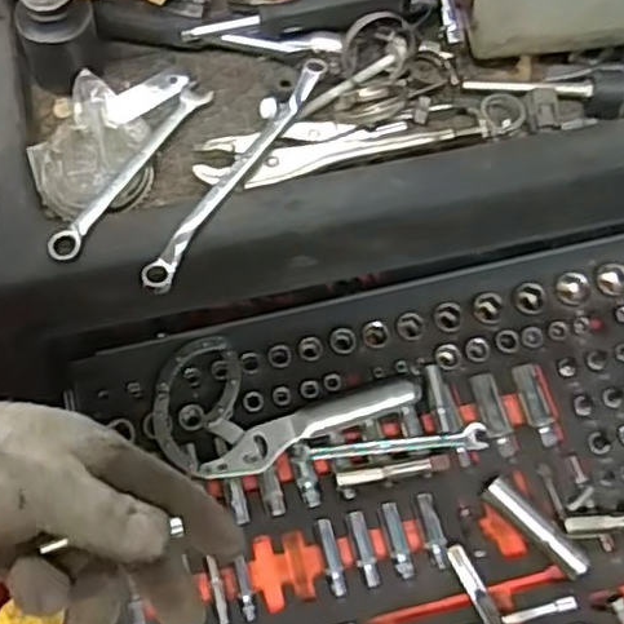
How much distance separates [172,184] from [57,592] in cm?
25.3

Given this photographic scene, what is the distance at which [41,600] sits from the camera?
1.156 ft

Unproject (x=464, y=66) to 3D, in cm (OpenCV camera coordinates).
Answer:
(10.0, -16.2, 53.3)

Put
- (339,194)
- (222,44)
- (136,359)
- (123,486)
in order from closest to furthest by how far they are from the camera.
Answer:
(123,486) < (339,194) < (222,44) < (136,359)

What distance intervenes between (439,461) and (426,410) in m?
0.041

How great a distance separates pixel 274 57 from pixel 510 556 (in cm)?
37.5

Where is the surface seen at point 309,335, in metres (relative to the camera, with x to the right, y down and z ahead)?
(-0.003, 0.017, 0.618)

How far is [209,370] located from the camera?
0.610 m

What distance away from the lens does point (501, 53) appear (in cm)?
52.1

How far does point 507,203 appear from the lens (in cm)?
49.9

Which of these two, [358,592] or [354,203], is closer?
[354,203]

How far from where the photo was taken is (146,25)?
1.706ft

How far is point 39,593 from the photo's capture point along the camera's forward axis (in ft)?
1.157

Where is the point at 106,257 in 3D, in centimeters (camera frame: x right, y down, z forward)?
(-12.0, -3.2, 46.1)

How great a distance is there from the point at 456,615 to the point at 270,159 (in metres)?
0.327

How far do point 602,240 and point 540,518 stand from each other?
0.708 feet

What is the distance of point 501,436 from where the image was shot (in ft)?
1.967

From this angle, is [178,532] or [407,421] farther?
[407,421]

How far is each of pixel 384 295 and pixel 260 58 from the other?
20.1cm

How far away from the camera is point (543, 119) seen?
0.511 meters

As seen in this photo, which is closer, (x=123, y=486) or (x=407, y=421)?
(x=123, y=486)

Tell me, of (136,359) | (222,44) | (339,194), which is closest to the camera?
(339,194)

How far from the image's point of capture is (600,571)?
1.880 ft
